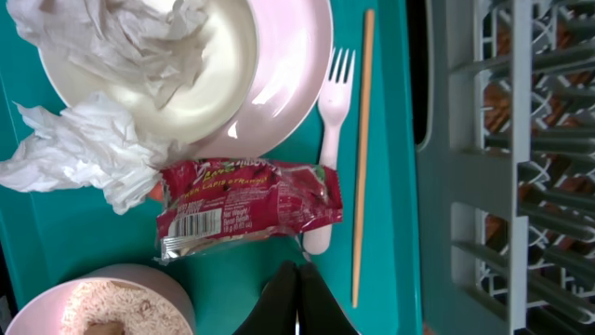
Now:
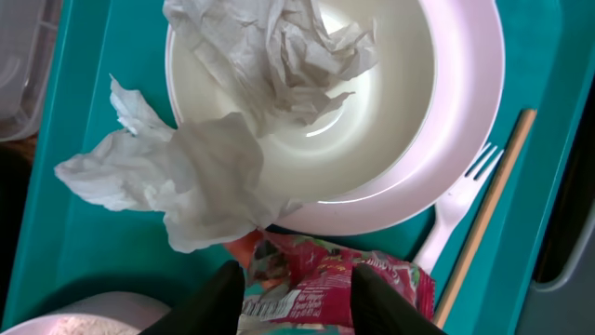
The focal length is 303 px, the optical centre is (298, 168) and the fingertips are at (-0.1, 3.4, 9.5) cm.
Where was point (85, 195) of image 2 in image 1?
[18, 187]
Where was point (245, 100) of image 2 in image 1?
[133, 84]
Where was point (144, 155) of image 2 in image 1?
[49, 146]
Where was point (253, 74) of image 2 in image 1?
[117, 60]
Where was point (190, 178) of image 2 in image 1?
[83, 147]
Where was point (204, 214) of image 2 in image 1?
[111, 172]
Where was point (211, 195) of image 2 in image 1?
[107, 155]
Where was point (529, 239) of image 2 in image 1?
[402, 115]
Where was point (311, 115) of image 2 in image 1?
[179, 76]
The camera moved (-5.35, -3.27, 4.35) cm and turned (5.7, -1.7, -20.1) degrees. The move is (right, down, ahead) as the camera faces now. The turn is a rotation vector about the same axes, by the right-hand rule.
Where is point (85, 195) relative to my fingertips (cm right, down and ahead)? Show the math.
Match in image 1: (18, 187)
Lens distortion: small
Without the rotation = (18, 187) rotated by (-5.7, 1.7, 20.1) degrees = (40, 123)
Shift in y = 123 - 195 = -72 px
Pixels from centre = 123 - 168 = -45 px
Depth = (focal length · move down - pixels from centre · move ahead) / shift = (303 · (-3.27) - (-45) · 4.35) / (-72) = (-990.81 - (-195.75)) / (-72) = -795.06 / (-72) = 11.0 cm
Right of the camera = (x - centre x) · depth / focal length = (85 - 298) · 11.0 / 303 = -7.7 cm
Down from the camera = (y - centre y) · depth / focal length = (195 - 168) · 11.0 / 303 = 1.0 cm
From the fingertips = (right, down, depth) - fingertips = (-7.7, 1.0, 11.0) - (-0.1, 3.4, 9.5) = (-7.6, -2.4, 1.5) cm
Would the fingertips close on that exact spot? no
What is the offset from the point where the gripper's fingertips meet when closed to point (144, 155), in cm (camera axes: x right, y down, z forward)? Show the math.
Match in image 1: (49, 146)
Lens distortion: small
Without the rotation = (49, 146) rotated by (-5.7, 1.7, 20.1) degrees = (84, 96)
Shift in x = 84 - 144 = -60 px
Pixels from centre = 84 - 298 = -214 px
Depth = (focal length · move right - pixels from centre · move ahead) / shift = (303 · (-5.35) - (-214) · 4.35) / (-60) = (-1621.05 - (-930.9)) / (-60) = -690.15 / (-60) = 11.5 cm
Right of the camera = (x - centre x) · depth / focal length = (144 - 298) · 11.5 / 303 = -5.8 cm
Down from the camera = (y - centre y) · depth / focal length = (155 - 168) · 11.5 / 303 = -0.5 cm
From the fingertips = (right, down, depth) - fingertips = (-5.8, -0.5, 11.5) - (-0.1, 3.4, 9.5) = (-5.7, -3.9, 2.0) cm
Would the fingertips close on that exact spot? no
